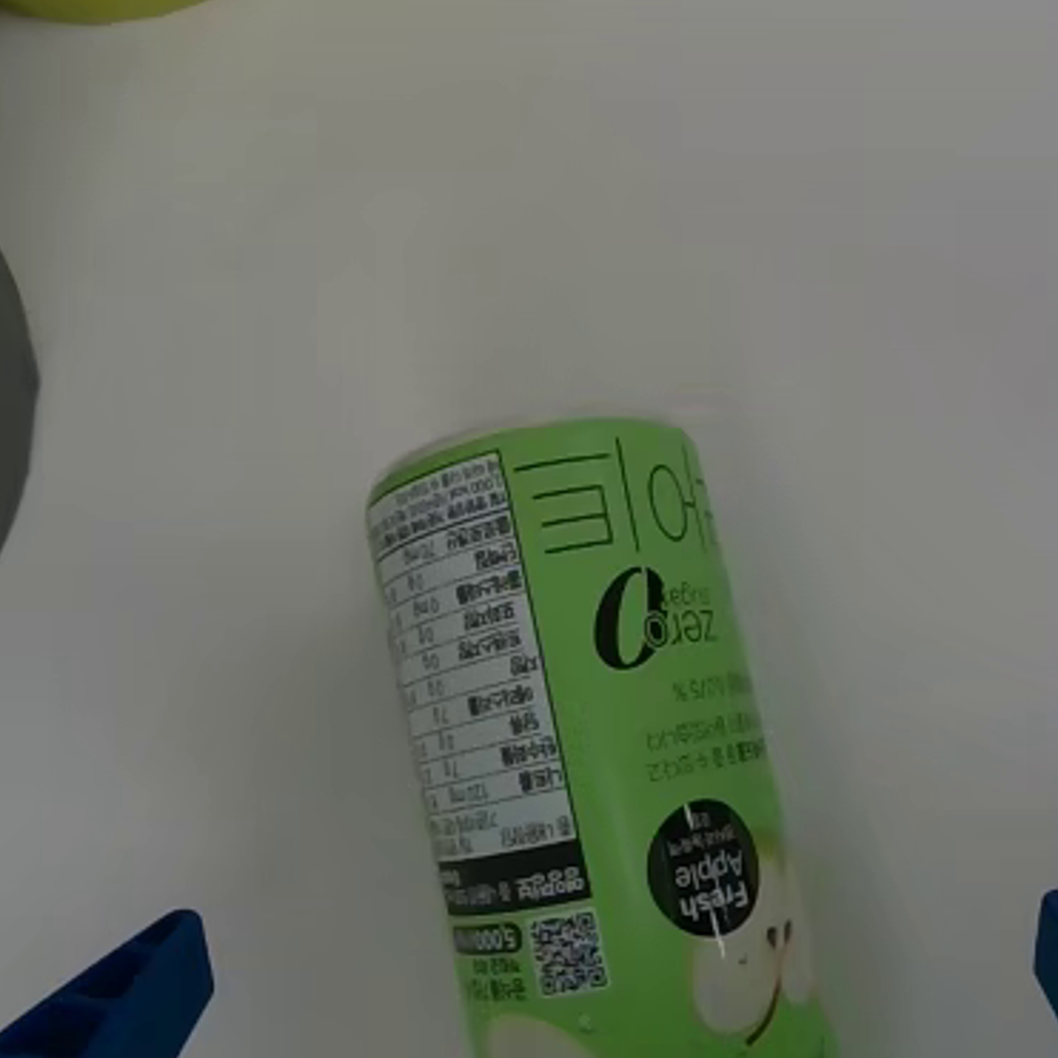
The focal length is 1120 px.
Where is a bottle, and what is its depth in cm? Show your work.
Location: (625, 896)
Endpoints: (466, 1023), (808, 947)
Size in the image = √((808 - 466)² + (1023 - 947)²) = 350 px
Real size ≈ 5.9 cm
Depth = focal length × real size / size in the image = 1120 × 5.9 / 350 = 18.9 cm
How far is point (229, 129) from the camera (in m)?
0.269
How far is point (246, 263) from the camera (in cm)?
26.4
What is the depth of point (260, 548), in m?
0.256
